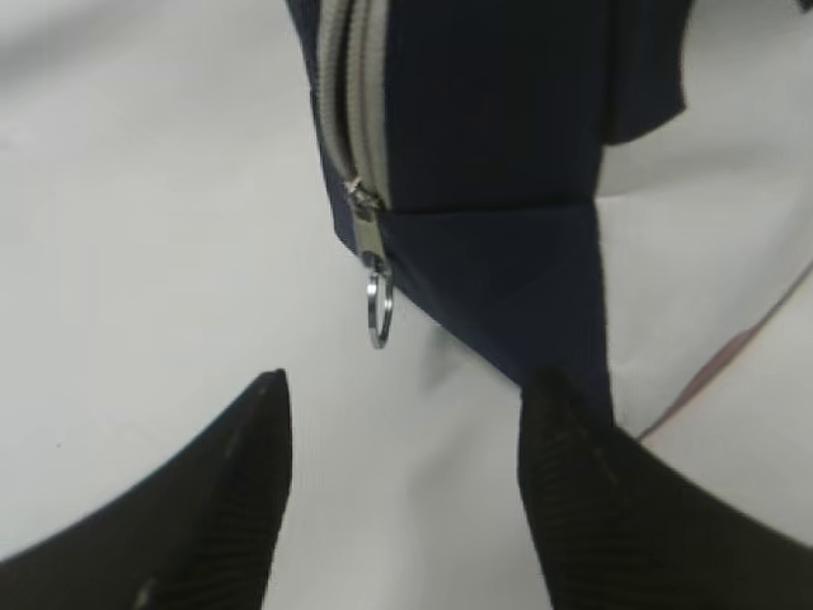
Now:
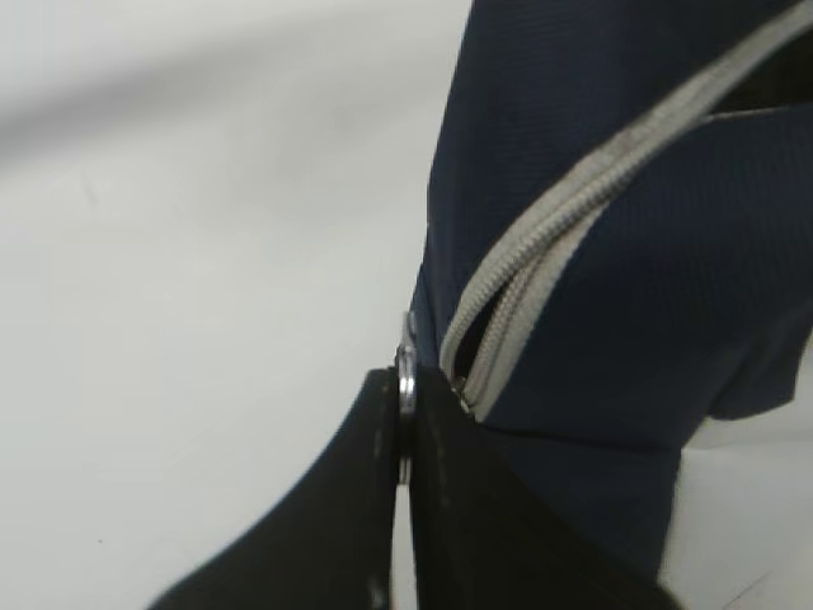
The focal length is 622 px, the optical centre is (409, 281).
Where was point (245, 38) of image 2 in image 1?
out of view
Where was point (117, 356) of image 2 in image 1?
[54, 282]
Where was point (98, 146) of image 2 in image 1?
[14, 100]
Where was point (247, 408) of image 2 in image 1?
[192, 306]
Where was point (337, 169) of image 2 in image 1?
[260, 78]
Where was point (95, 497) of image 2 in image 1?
[46, 411]
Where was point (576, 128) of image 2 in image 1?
out of view
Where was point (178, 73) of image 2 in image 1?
[88, 21]
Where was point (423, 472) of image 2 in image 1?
on the gripper
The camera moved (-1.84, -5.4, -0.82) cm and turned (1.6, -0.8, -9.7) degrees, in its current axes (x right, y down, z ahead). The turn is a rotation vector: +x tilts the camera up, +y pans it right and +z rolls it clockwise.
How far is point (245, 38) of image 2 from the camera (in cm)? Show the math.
In image 1: out of view, so can't triangulate
Depth ~ 50.0 cm
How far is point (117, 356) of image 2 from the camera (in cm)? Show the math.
In image 1: (54, 282)
Lens distortion: small
Corrected for the turn = (54, 282) rotated by (-1.6, 0.8, 9.7) degrees = (69, 241)
Shift in y = 241 - 356 = -115 px
Pixels from centre = 241 - 281 = -40 px
Depth = (focal length * move down - pixels from centre * move ahead) / shift = (622 * (-5.4) - (-40) * (-0.82)) / (-115) = (-3358.8 - 32.8) / (-115) = -3391.6 / (-115) = 29.5 cm
